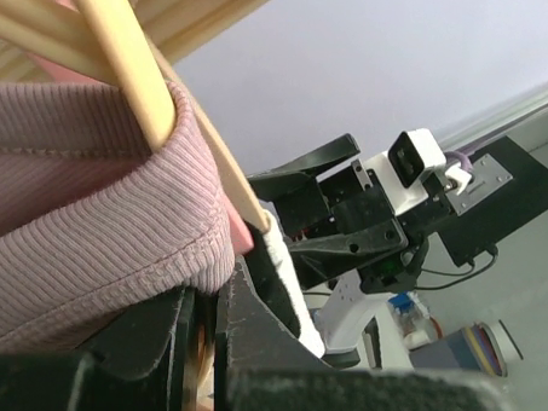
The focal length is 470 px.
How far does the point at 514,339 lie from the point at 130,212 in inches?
110.98

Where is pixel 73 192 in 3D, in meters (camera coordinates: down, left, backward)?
(-0.003, 0.052, -0.118)

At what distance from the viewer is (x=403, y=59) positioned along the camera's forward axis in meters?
0.72

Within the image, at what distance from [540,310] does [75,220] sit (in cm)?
288.8

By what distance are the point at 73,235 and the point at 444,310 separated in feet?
9.75

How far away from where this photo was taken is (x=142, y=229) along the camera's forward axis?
98mm

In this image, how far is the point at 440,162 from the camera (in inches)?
16.07

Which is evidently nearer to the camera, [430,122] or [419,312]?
[430,122]

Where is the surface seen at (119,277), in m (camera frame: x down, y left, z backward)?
(0.015, 0.033, -0.098)

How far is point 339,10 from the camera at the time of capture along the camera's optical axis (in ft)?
2.10

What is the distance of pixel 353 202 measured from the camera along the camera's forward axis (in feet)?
1.44

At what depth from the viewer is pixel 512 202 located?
2.743 ft

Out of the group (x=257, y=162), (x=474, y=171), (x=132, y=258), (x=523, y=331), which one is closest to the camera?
(x=132, y=258)

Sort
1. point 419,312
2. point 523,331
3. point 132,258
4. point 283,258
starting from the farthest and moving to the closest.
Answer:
point 419,312 > point 523,331 > point 283,258 > point 132,258

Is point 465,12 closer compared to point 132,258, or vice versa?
point 132,258

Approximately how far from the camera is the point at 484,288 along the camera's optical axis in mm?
2792

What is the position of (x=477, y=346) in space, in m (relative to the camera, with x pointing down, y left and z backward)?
(0.700, -1.008, -2.466)

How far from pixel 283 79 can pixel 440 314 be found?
2451 mm

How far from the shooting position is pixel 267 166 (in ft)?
2.74

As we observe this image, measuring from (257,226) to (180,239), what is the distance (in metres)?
0.08

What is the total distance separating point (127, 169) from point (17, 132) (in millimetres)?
29

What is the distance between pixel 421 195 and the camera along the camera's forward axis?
1.450ft

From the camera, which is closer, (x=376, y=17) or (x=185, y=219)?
(x=185, y=219)
